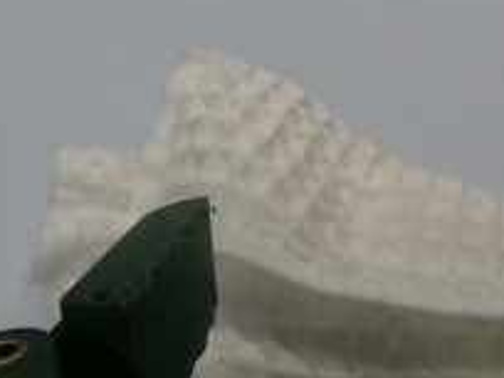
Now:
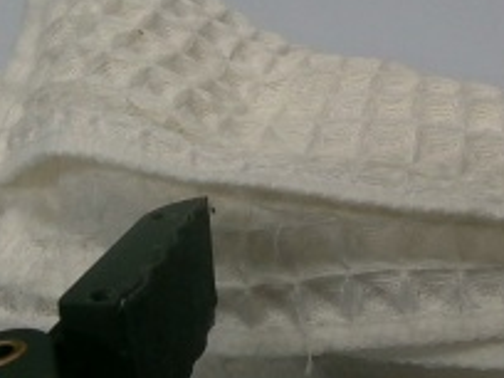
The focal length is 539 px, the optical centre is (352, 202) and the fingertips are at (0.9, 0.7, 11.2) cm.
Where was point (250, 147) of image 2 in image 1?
[360, 258]
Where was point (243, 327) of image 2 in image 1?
out of view
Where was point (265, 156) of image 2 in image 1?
[374, 268]
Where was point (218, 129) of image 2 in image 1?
[334, 239]
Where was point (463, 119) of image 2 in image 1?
out of view
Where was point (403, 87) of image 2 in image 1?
[483, 212]
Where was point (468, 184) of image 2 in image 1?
out of view
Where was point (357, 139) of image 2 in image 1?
[448, 259]
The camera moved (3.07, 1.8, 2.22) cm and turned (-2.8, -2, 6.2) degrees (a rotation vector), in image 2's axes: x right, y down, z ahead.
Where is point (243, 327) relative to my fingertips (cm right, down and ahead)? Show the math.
Same point in image 1: out of view, so can't triangulate
Estimated depth: about 10.6 cm
Right of the camera = (x - centre x) * depth / focal length = (243 - 352) * 10.6 / 539 = -2.1 cm
Down from the camera = (y - centre y) * depth / focal length = (327 - 202) * 10.6 / 539 = 2.5 cm
Offset = (right, down, depth) - fingertips = (-2.1, 2.5, 10.6) - (0.9, 0.7, 11.2) = (-3.0, 1.8, -0.6) cm
Between the fingers? maybe
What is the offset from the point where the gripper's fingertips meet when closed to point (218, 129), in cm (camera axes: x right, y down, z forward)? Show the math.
Same point in image 1: (334, 239)
Lens distortion: small
Without the rotation = (334, 239) rotated by (2.8, 2, -6.2) degrees = (355, 213)
Disparity in x = 355 - 218 = 137 px
Pixels from centre = 355 - 352 = 3 px
Depth = (focal length * move right - pixels from centre * move ahead) / disparity = (539 * 3.07 - 3 * 2.22) / 137 = (1654.73 - 6.66) / 137 = 1648.07 / 137 = 12.0 cm
Right of the camera = (x - centre x) * depth / focal length = (218 - 352) * 12.0 / 539 = -3.0 cm
Down from the camera = (y - centre y) * depth / focal length = (129 - 202) * 12.0 / 539 = -1.6 cm
Offset = (right, down, depth) - fingertips = (-3.0, -1.6, 12.0) - (0.9, 0.7, 11.2) = (-3.9, -2.3, 0.8) cm
Between the fingers? no
